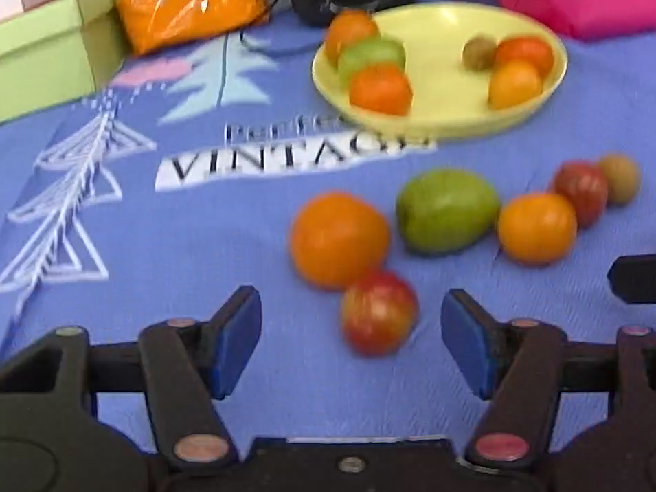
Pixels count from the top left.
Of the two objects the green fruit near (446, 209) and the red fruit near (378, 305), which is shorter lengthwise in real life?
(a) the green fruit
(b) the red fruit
(b)
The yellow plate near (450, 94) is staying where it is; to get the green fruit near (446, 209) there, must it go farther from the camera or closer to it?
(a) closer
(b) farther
(b)
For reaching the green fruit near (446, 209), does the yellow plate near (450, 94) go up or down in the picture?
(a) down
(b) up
(a)
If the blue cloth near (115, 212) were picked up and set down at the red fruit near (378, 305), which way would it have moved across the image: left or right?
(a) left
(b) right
(b)
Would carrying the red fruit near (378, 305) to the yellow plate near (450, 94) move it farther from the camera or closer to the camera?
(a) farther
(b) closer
(a)
